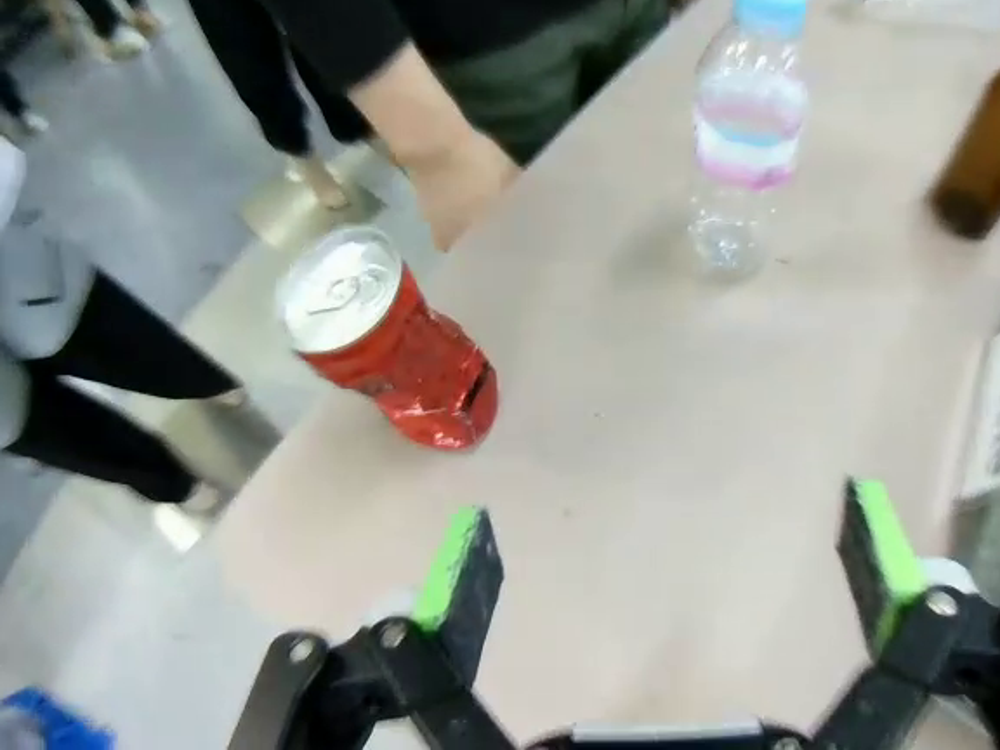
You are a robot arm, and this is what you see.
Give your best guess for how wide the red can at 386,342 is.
~2 inches
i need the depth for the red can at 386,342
~8 inches
